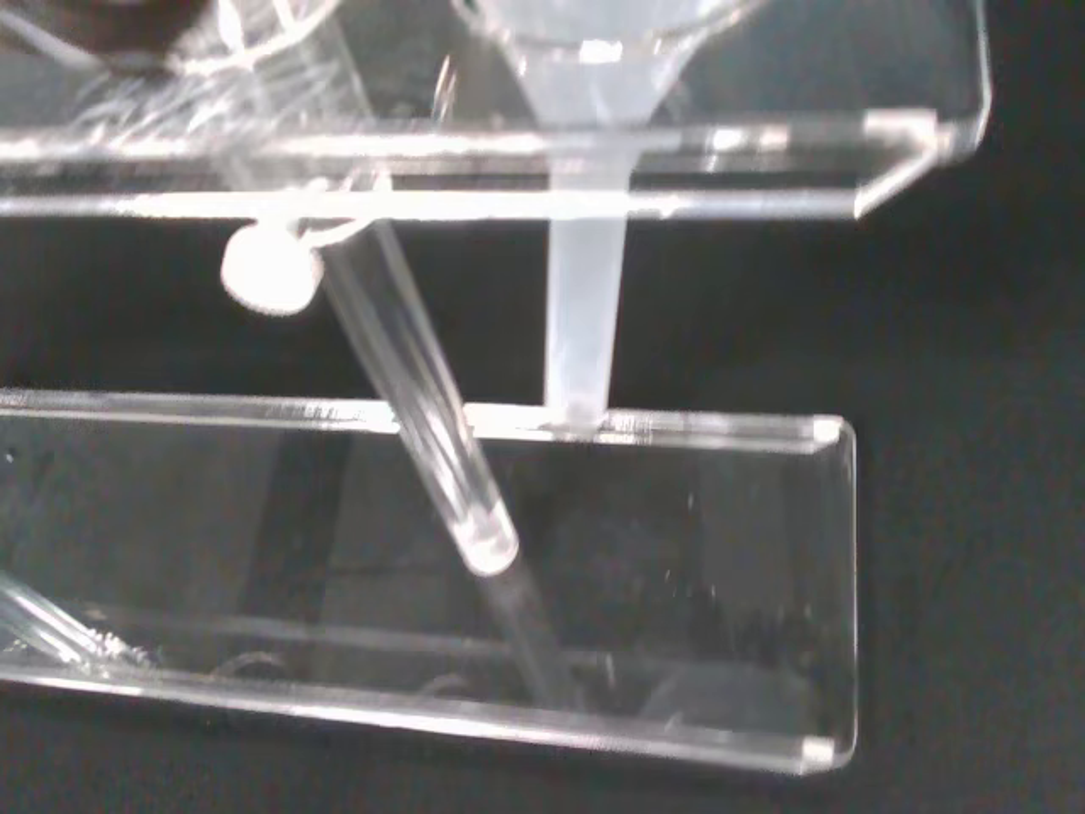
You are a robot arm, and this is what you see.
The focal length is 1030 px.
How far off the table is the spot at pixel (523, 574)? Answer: Relative to the table, the height of the spot at pixel (523, 574) is 0.0 centimeters.
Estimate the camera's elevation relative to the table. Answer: The camera is 26.5 centimeters above the table.
